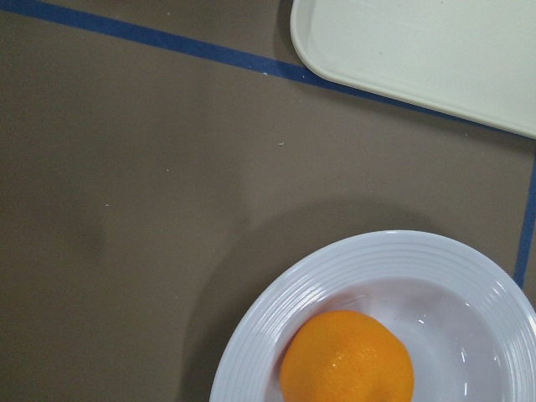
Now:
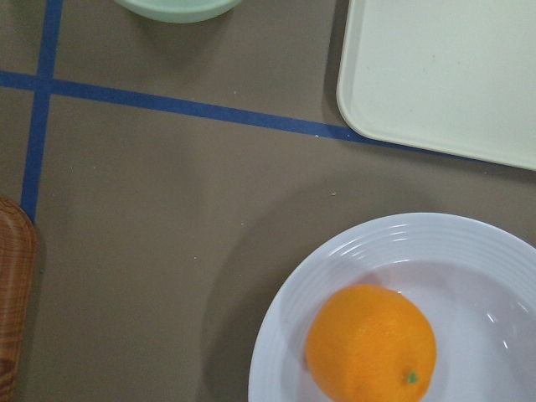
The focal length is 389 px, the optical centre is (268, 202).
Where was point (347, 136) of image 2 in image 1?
[303, 78]
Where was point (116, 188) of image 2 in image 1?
[17, 115]
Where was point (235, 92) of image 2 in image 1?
[169, 13]
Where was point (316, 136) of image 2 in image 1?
[265, 73]
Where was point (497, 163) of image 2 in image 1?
[482, 125]
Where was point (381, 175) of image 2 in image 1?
[341, 127]
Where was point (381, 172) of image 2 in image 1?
[341, 124]
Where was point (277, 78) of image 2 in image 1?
[221, 1]
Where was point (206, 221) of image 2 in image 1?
[124, 164]
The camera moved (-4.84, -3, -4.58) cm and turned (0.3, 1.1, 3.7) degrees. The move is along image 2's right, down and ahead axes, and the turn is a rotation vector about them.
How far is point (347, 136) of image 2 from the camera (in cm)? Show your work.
In image 1: (303, 78)
Lens distortion: small
Corrected for the turn = (303, 78) rotated by (-0.3, -1.1, -3.7) degrees = (287, 79)
Shift in x = 287 - 347 = -60 px
Pixels from centre = 287 - 268 = 19 px
Depth = (focal length * move right - pixels from centre * move ahead) / shift = (389 * (-4.84) - 19 * (-4.58)) / (-60) = (-1882.76 - (-87.02)) / (-60) = -1795.74 / (-60) = 29.9 cm
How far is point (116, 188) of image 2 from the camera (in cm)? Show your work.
In image 1: (17, 115)
Lens distortion: small
Corrected for the turn = (17, 115) rotated by (-0.3, -1.1, -3.7) degrees = (1, 133)
Shift in x = 1 - 116 = -115 px
Pixels from centre = 1 - 268 = -267 px
Depth = (focal length * move right - pixels from centre * move ahead) / shift = (389 * (-4.84) - (-267) * (-4.58)) / (-115) = (-1882.76 - 1222.86) / (-115) = -3105.62 / (-115) = 27.0 cm
